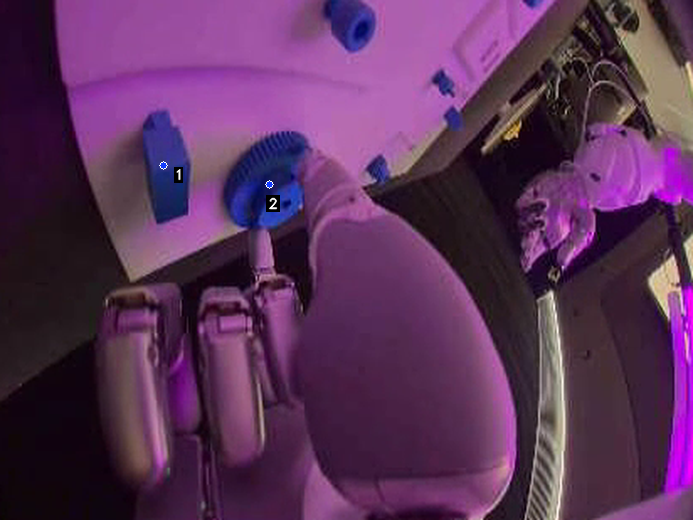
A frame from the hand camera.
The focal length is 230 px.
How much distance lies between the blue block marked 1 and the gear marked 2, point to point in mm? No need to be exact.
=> 68 mm
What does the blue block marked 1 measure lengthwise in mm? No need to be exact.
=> 33 mm
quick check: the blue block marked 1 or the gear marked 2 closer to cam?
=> the blue block
